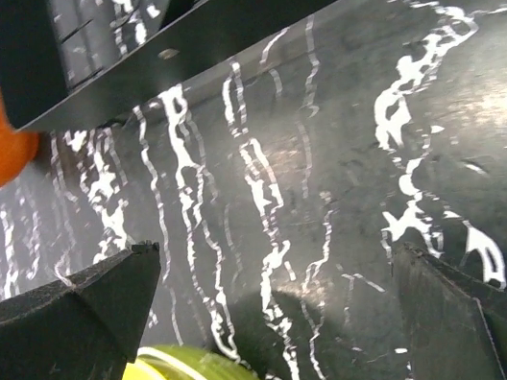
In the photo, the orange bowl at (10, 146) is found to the left of the gripper.
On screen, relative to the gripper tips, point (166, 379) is lower.
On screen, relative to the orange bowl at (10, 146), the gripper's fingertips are lower.
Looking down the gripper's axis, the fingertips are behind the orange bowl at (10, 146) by 19.0cm.
